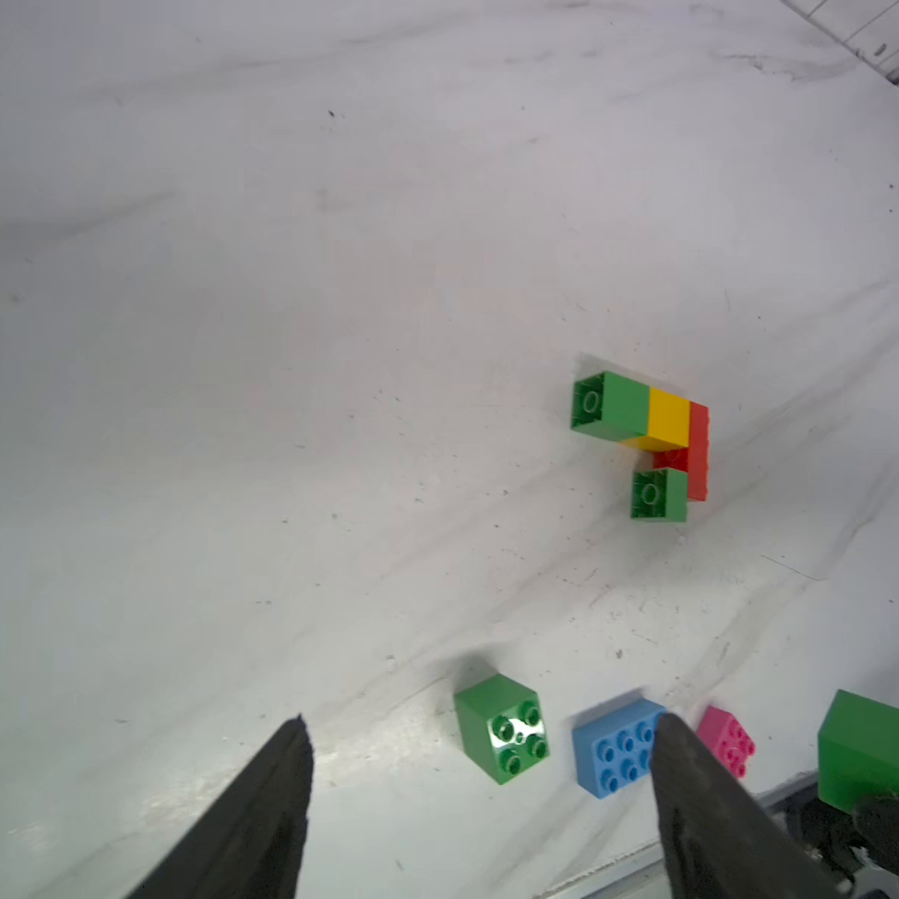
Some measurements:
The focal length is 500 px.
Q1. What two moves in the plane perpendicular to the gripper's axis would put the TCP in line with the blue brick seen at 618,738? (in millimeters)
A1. right 96 millimeters and down 196 millimeters

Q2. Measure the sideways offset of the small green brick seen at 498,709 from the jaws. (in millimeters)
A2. right 19 millimeters

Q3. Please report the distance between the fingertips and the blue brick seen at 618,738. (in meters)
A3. approximately 0.258 meters

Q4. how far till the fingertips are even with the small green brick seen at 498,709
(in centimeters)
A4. approximately 11.0 centimeters

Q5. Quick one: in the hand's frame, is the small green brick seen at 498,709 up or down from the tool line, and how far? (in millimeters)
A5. down 135 millimeters

